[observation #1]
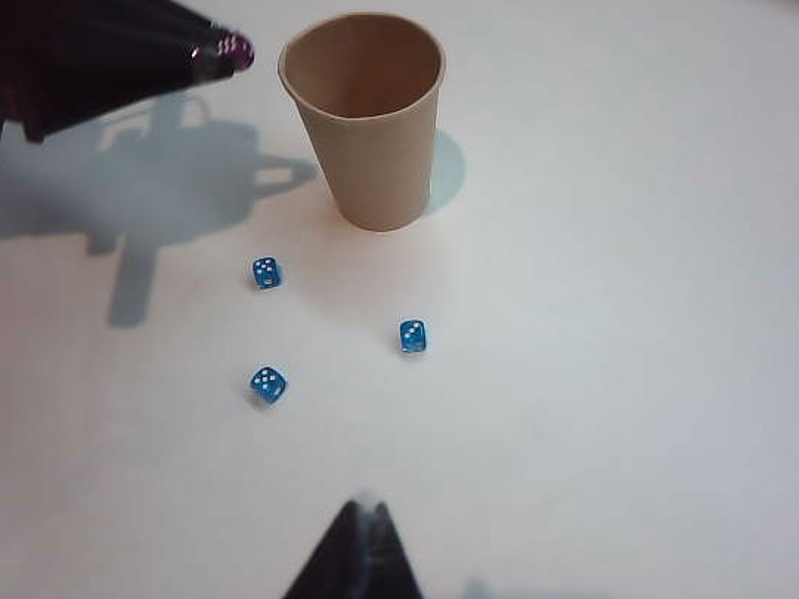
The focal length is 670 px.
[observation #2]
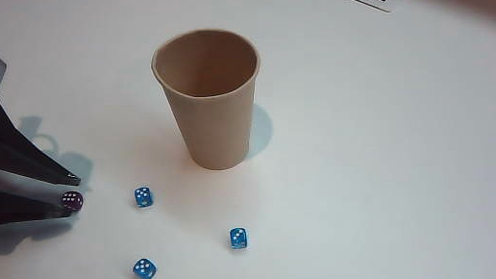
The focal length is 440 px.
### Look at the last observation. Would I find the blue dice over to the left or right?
left

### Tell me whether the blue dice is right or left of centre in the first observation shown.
left

